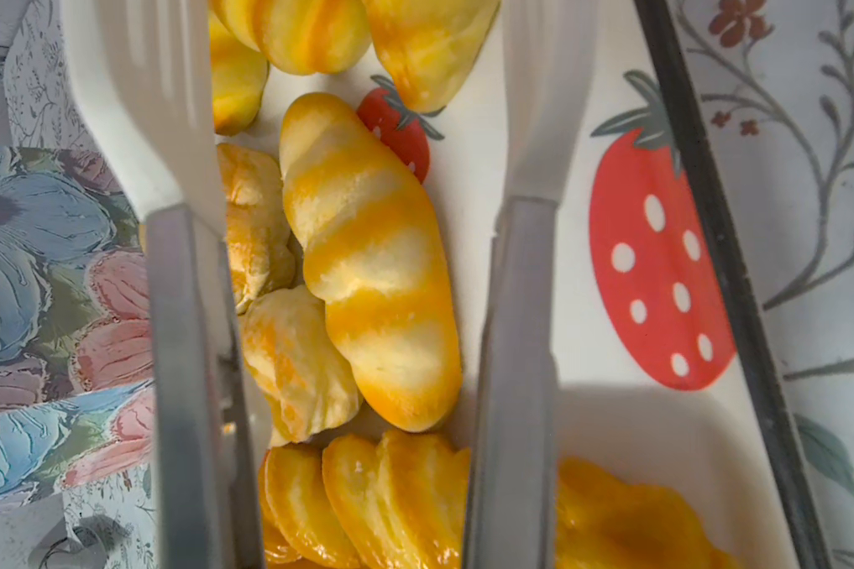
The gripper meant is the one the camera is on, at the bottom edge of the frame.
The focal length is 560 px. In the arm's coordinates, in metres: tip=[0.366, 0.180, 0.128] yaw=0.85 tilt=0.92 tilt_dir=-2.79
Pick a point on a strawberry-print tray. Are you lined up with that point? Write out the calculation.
Strawberry-print tray: at (620, 435)
Spot straight below the gripper: (631, 408)
Gap right in the image ≈ -0.003 m
Gap up in the image ≈ -0.008 m
Image right, in the arm's axes = (cos(yaw), sin(yaw)) = (cos(0.85), sin(0.85)) = (0.660, 0.751)
Image up, in the arm's axes = (-sin(yaw), cos(yaw)) = (-0.751, 0.660)
Move = gap right × image right + gap up × image up = -0.003 × (0.660, 0.751) + (-0.008) × (-0.751, 0.660) = (0.004, -0.008) m
Target = tip + move = (0.366, 0.180) + (0.004, -0.008) = (0.370, 0.172) m
Length of the move = √(0.004² + (-0.008)²) = 0.009 m
Lined up (within 0.02 m)? 0.009 < 0.02, so yes
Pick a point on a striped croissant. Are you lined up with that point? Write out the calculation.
Striped croissant: at (370, 261)
Spot straight below the gripper: (631, 408)
Gap right in the image ≈ -0.075 m
Gap up in the image ≈ 0.038 m
Image right, in the arm's axes = (cos(yaw), sin(yaw)) = (cos(0.85), sin(0.85)) = (0.660, 0.751)
Image up, in the arm's axes = (-sin(yaw), cos(yaw)) = (-0.751, 0.660)
Move = gap right × image right + gap up × image up = -0.075 × (0.660, 0.751) + 0.038 × (-0.751, 0.660) = (-0.078, -0.031) m
Target = tip + move = (0.366, 0.180) + (-0.078, -0.031) = (0.288, 0.149) m
Length of the move = √((-0.078)² + (-0.031)²) = 0.084 m
Lined up (within 0.02 m)? 0.084 ≥ 0.02, so no
